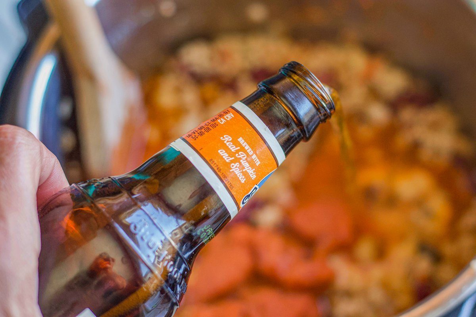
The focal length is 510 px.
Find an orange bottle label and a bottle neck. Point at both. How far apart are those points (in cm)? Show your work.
Orange bottle label: at (233, 153), depth ~ 19.7 cm
Bottle neck: at (221, 161), depth ~ 19.5 cm
Offset across the image ~ 0.6 cm
Depth offset = 19.7 - 19.5 = 0.2 cm
Distance = sqrt(offset across the image**2 + depth offset**2) = sqrt(0.6**2 + 0.2**2) = 0.6 cm
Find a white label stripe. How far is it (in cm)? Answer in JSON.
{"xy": [206, 174], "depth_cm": 19.5}
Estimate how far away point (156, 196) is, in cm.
20.1
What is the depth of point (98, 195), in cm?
20.4
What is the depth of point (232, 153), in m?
0.197
